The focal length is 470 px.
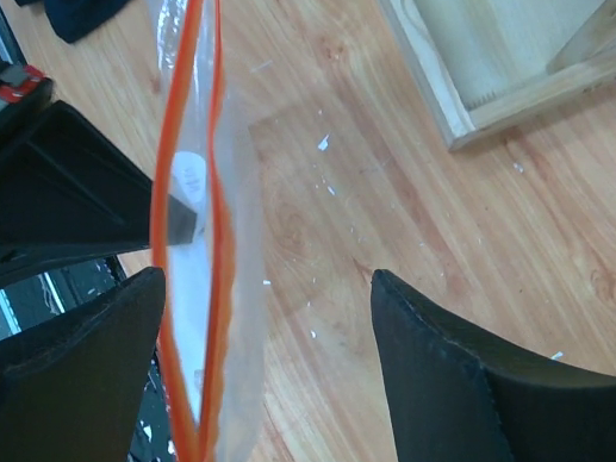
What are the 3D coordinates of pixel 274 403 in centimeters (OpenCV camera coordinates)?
(-3.0, 15.3, 41.4)

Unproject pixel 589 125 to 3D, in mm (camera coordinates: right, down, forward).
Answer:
(221, -83, 371)

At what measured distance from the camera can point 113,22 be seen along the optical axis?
44.9 cm

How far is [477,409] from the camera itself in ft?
0.237

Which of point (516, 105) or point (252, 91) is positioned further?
point (252, 91)

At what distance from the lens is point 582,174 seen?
1.219 feet

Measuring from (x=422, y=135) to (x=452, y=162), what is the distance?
3.4 centimetres

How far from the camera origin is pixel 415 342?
0.104 m

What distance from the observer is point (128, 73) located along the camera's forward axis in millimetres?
445

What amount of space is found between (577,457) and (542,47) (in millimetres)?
396

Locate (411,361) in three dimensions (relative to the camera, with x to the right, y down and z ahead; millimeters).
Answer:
(24, 30, 108)

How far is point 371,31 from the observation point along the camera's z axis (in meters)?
0.403

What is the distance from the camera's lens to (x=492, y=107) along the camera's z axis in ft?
1.098

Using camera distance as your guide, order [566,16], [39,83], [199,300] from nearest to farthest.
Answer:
[39,83]
[199,300]
[566,16]

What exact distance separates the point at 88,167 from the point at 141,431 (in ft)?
1.105

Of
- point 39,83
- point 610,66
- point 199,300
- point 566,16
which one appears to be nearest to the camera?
point 39,83

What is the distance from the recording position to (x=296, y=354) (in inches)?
16.17

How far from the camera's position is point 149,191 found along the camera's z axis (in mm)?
202

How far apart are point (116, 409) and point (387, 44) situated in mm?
374

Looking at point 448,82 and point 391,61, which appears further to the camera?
point 391,61

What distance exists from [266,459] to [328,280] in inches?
6.68

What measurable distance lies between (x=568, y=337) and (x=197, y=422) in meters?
0.320

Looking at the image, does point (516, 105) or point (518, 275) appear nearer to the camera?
point (516, 105)
